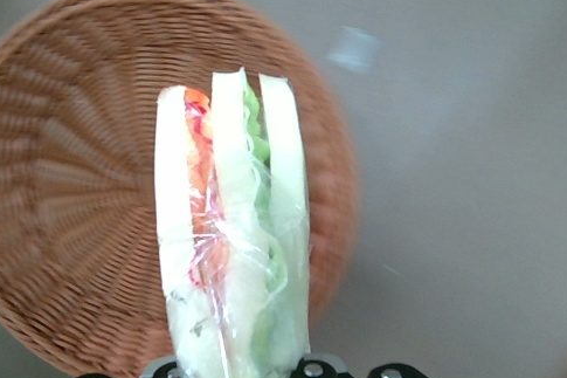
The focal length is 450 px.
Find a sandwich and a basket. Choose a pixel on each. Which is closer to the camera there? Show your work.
Sandwich: at (233, 254), depth ≈ 11.5 cm
Basket: at (53, 219), depth ≈ 36.7 cm
Depths: 11.5 < 36.7
Closer: sandwich
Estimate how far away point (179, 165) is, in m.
0.130
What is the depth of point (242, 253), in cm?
11.5
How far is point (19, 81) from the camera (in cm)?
32.8
